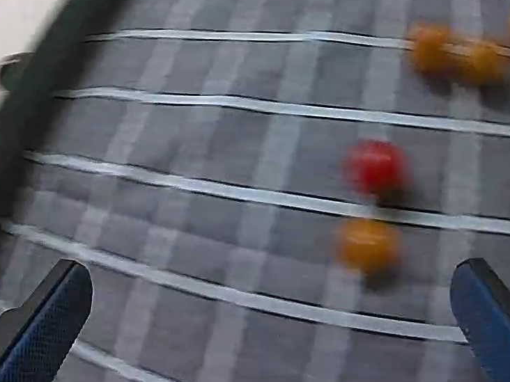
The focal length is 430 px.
Which way should the orange fruit at x=366, y=242 slide to get farther from the centre of the photo, left or right?
A: right
B: left
Answer:
A
Is it false that the red tomato at x=374, y=165 sits left of the photo's centre?
A: no
B: yes
Answer:
B
If you kept only the pixel columns with index above width / 2, would the orange fruit at x=366, y=242 still be visible?
A: no
B: yes
Answer:
B
